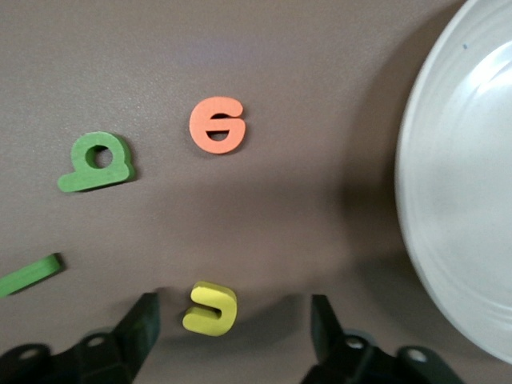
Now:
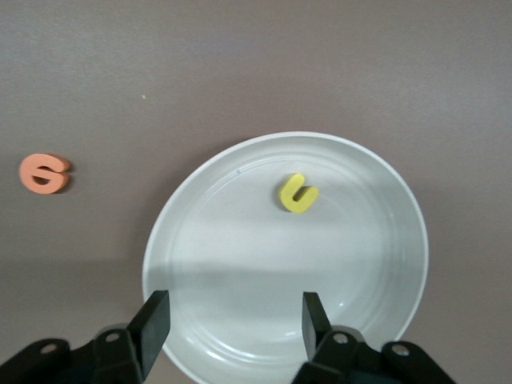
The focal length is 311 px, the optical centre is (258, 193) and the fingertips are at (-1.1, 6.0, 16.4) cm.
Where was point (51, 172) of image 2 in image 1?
[228, 119]
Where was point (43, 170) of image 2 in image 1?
[218, 119]
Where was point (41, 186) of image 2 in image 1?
[219, 142]
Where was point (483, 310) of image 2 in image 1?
out of view
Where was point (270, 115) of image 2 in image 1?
out of view
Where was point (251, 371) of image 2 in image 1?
out of view
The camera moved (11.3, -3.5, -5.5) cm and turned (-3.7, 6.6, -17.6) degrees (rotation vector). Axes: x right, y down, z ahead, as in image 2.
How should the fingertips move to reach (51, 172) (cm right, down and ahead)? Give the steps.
Match in image 1: (228, 119)
Lens distortion: small
With the camera's turn undone = (228, 119) rotated by (3.7, -6.6, 17.6) degrees = (219, 85)
Parallax in x = 219 − 51 = 168 px
Pixels from centre = 219 − 258 = -39 px
Depth = (focal length × move right − pixels from centre × move ahead) / parallax = (311 × 11.3 − (-39) × (-5.5)) / 168 = (3514.3 − 214.5) / 168 = 3299.8 / 168 = 19.6 cm
Right of the camera ≈ -13.2 cm
Down from the camera ≈ -1.3 cm
From the fingertips = (right, down, depth) − fingertips = (-13.2, -1.3, 19.6) − (-1.1, 6.0, 16.4) = (-12.1, -7.3, 3.2) cm
Between the fingers? no
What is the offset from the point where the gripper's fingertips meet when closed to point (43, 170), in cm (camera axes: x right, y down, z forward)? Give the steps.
Match in image 1: (218, 119)
Lens distortion: small
With the camera's turn undone = (218, 119) rotated by (3.7, -6.6, 17.6) degrees = (209, 82)
Parallax in x = 209 − 43 = 166 px
Pixels from centre = 209 − 258 = -49 px
Depth = (focal length × move right − pixels from centre × move ahead) / parallax = (311 × 11.3 − (-49) × (-5.5)) / 166 = (3514.3 − 269.5) / 166 = 3244.8 / 166 = 19.5 cm
Right of the camera = (x − centre x) × depth / focal length = (43 − 258) × 19.5 / 311 = -13.5 cm
Down from the camera = (y − centre y) × depth / focal length = (170 − 193) × 19.5 / 311 = -1.4 cm
From the fingertips = (right, down, depth) − fingertips = (-13.5, -1.4, 19.5) − (-1.1, 6.0, 16.4) = (-12.4, -7.4, 3.1) cm
Between the fingers? no
